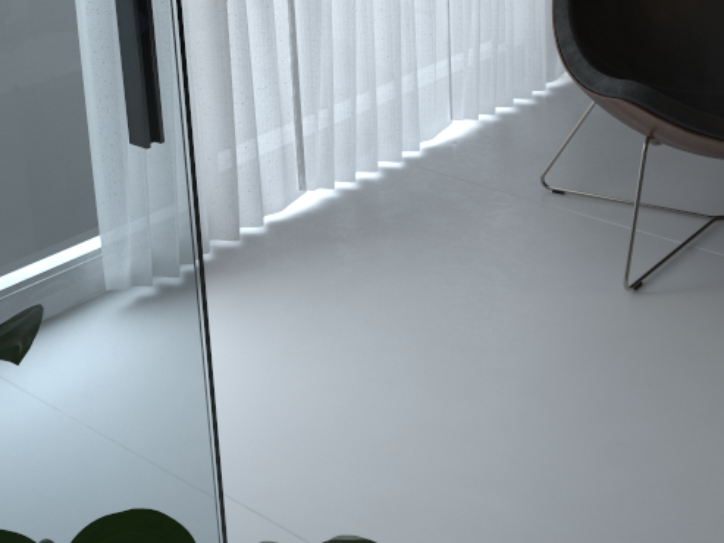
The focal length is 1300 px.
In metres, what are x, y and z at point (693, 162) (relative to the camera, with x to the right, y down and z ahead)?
(0.88, -0.29, 3.44)

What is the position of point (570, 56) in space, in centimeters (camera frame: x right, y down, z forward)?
(47, -48, 287)

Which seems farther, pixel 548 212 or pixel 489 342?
pixel 548 212

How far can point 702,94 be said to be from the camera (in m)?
3.03

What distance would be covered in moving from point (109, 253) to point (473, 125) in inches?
98.8

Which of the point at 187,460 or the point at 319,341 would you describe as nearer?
the point at 187,460

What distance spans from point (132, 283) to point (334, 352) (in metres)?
1.29

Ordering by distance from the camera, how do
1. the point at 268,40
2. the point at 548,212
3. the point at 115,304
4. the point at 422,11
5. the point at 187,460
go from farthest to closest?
the point at 422,11, the point at 548,212, the point at 268,40, the point at 187,460, the point at 115,304

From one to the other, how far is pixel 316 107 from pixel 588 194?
2.33 ft

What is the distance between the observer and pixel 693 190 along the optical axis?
129 inches

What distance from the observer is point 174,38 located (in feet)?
4.33

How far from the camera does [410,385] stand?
2531 millimetres

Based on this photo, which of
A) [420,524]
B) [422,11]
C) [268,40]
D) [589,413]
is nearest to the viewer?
[420,524]

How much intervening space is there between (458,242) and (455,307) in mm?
309

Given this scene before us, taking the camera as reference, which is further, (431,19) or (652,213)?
(431,19)

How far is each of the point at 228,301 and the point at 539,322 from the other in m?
0.67

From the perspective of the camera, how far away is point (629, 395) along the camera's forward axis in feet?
8.10

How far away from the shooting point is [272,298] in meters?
2.86

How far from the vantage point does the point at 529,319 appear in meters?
2.73

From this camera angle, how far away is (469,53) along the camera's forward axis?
3655 millimetres

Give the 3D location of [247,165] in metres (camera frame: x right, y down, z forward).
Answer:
(-0.27, -0.25, 3.09)

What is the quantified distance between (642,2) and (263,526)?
1.66m

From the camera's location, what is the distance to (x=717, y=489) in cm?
221
